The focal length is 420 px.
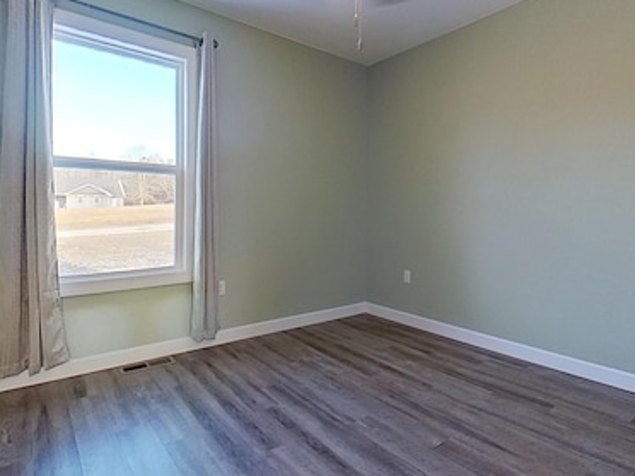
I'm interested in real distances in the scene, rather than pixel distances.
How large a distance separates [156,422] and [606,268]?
2.90 m

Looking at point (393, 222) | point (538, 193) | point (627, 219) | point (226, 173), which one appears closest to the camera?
point (627, 219)

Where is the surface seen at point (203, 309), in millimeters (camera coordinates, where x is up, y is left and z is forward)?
(-577, 889, 3377)

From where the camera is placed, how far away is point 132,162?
3.17 meters

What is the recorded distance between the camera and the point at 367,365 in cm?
303

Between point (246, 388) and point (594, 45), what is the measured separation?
3166mm

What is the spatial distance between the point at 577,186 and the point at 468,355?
146cm

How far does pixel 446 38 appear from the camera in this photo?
369 centimetres

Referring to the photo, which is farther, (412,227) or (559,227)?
(412,227)

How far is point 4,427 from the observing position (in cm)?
221

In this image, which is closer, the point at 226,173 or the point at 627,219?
the point at 627,219

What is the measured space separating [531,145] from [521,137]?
111mm

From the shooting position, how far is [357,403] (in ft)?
7.98

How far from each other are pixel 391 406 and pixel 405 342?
1226 mm

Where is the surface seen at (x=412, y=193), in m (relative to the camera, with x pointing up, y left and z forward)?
(0.42, -0.93, 4.06)

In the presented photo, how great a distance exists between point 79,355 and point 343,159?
2.88 m

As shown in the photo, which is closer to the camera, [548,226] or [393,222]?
[548,226]

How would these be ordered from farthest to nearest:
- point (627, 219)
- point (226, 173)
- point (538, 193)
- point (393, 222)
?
1. point (393, 222)
2. point (226, 173)
3. point (538, 193)
4. point (627, 219)

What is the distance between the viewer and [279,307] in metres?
3.94

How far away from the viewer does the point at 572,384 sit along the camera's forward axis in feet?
8.63

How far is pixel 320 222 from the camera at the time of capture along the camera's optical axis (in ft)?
13.8

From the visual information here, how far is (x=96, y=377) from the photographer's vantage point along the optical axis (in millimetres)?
2864

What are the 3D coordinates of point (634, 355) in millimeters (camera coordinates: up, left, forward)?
(-747, -2007, 2518)
